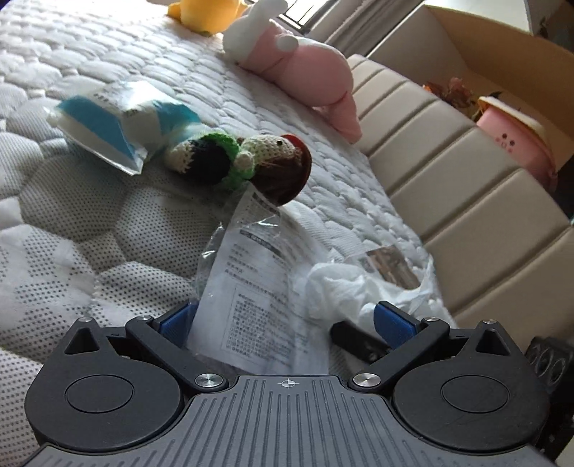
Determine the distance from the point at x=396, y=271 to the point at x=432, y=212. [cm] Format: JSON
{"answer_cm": 38.6}
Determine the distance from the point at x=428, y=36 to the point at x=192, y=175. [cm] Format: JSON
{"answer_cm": 161.7}
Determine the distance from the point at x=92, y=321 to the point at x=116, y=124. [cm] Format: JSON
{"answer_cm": 12.2}
